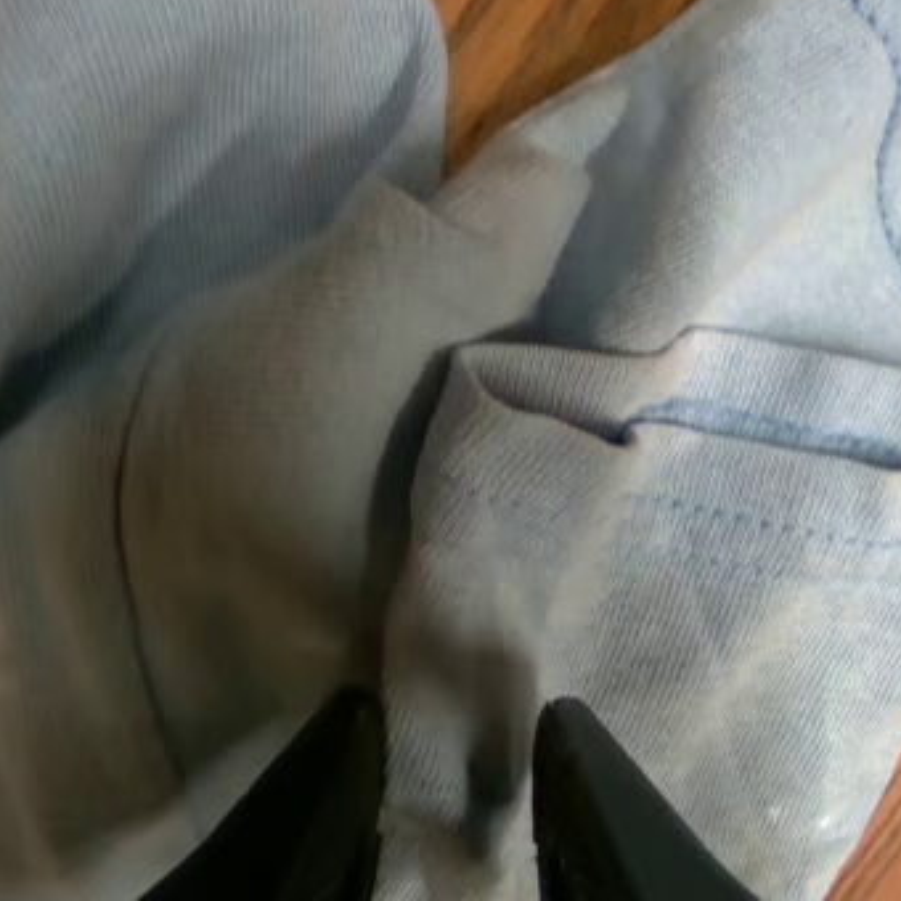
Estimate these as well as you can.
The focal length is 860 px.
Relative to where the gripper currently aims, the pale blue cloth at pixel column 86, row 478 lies 0.04 metres left and 0.03 metres up.
